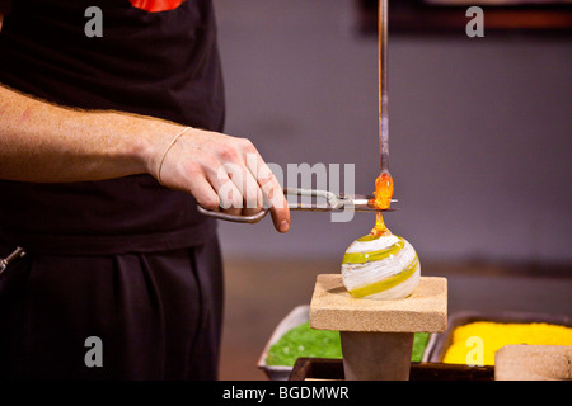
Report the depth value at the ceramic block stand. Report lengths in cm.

87.9 cm

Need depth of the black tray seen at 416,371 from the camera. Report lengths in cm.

100.3 cm

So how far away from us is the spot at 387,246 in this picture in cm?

91.3 cm

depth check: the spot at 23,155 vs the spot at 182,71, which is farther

the spot at 182,71

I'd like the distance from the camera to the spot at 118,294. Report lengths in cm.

117.3 cm

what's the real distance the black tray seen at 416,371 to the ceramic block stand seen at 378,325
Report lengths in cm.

14.5 cm

